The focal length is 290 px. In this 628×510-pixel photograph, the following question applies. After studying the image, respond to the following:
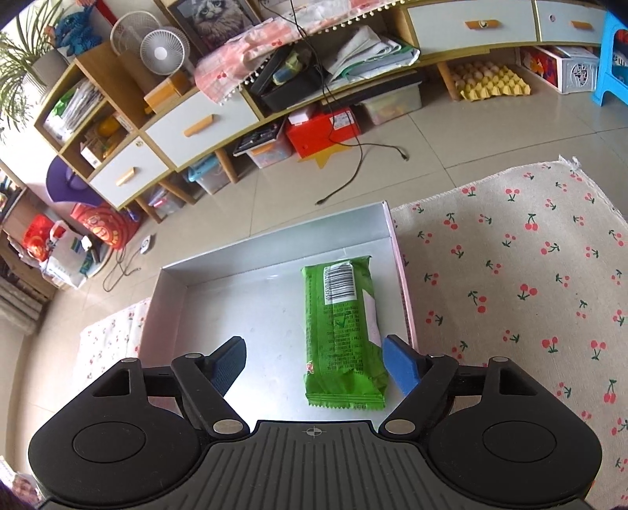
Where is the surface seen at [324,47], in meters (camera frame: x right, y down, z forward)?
(0.027, -0.703, 0.730)

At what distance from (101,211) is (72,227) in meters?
0.44

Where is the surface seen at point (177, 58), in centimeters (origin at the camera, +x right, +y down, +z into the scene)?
(-45.1, -69.1, 69.1)

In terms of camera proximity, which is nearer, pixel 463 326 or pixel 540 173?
pixel 463 326

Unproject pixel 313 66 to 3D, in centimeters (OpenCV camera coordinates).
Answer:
(-0.6, -60.4, 71.5)

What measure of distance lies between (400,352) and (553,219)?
20.0 cm

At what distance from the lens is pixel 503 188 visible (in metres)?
0.23

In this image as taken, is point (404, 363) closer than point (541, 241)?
Yes

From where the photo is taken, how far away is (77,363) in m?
0.37

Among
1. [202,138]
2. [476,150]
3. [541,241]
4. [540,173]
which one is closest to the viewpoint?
[541,241]

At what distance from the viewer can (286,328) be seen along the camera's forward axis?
0.811 ft

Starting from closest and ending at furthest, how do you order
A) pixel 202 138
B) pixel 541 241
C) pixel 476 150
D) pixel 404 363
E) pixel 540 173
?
pixel 404 363 < pixel 541 241 < pixel 540 173 < pixel 476 150 < pixel 202 138

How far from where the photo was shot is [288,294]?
0.26 m

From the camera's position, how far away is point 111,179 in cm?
91.0

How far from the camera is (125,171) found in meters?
0.90

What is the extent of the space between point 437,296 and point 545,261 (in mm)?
97

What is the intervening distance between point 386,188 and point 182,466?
761mm

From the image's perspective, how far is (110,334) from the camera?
0.36 metres

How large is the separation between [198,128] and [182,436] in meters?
0.97

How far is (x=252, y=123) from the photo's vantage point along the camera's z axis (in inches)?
32.76

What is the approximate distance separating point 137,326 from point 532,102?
1.21 meters

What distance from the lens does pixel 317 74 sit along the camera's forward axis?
72.6cm

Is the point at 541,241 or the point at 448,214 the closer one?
the point at 541,241
